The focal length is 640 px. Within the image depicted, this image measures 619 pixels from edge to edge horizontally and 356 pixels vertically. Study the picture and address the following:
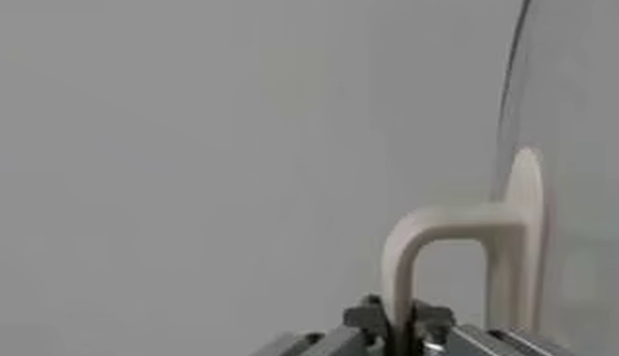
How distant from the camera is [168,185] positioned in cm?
63.0

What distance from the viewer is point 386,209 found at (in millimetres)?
600

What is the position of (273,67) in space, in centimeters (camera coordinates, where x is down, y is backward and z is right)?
(-10.0, -58.5, -3.2)

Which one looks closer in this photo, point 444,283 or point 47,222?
point 444,283

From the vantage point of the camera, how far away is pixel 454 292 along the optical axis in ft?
2.001

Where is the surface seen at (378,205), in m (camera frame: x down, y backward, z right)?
(0.025, -0.600, 0.066)

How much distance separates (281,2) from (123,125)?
191 mm

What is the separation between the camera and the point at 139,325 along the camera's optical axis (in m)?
0.672

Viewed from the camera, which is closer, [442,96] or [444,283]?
[442,96]

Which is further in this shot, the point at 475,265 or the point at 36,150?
the point at 36,150

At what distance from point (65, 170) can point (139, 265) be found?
11.7 cm

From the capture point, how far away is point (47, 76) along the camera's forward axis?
24.59 inches

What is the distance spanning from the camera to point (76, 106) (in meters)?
0.627

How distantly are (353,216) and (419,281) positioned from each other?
0.295 ft

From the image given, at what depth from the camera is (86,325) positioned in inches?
26.78

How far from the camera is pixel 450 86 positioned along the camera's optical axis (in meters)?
0.562

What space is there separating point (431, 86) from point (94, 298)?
0.399 m
